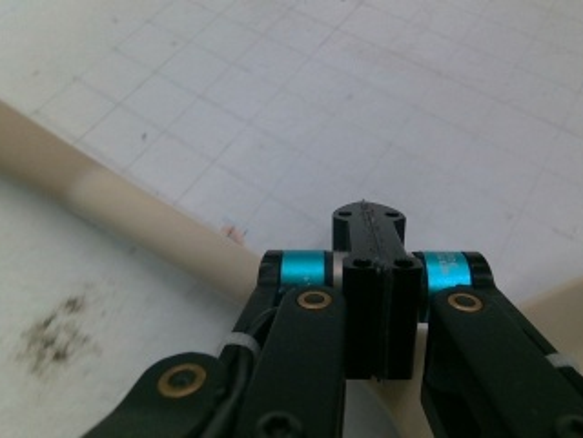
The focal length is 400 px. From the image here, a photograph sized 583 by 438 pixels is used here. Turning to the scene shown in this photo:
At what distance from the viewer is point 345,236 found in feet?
0.307

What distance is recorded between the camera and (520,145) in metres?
0.131

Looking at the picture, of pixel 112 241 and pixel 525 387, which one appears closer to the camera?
pixel 525 387

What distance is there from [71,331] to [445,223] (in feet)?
0.378

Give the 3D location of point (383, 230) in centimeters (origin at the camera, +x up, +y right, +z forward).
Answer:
(-0.3, 2.1, 8.9)

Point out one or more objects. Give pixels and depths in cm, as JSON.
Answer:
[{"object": "handle", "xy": [122, 214], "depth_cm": 12.8}]

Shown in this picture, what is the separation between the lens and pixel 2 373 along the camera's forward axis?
115mm

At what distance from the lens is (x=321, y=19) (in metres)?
0.167

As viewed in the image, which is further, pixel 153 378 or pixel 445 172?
pixel 445 172

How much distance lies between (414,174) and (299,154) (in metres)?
0.040

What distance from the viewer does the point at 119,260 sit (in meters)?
0.127

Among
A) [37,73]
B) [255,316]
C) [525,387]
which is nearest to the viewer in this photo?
[525,387]

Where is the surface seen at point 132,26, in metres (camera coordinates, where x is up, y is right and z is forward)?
(0.082, -0.068, 0.175)

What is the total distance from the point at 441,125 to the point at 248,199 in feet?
0.241

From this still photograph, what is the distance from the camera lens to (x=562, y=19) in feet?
0.513

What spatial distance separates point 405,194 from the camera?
0.417 ft

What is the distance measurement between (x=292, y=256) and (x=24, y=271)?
9.3 centimetres

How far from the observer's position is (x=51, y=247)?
13.1 centimetres
